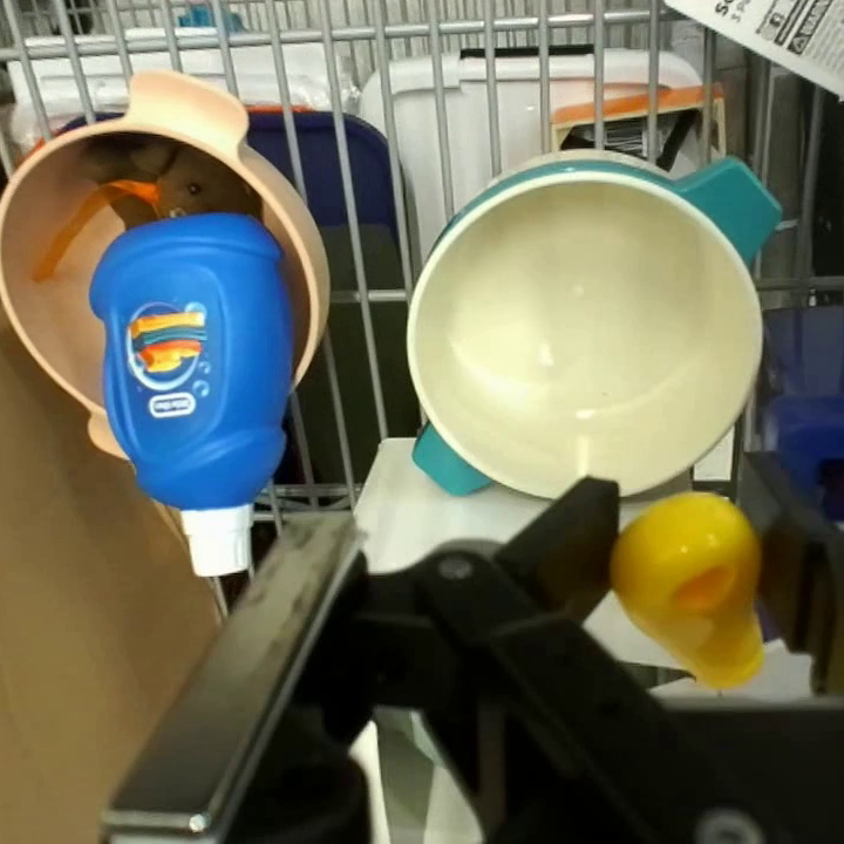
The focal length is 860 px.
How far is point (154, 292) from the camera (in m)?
0.291
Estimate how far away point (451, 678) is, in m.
0.108
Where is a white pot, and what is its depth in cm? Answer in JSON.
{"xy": [587, 328], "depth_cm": 33.5}
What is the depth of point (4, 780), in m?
0.328
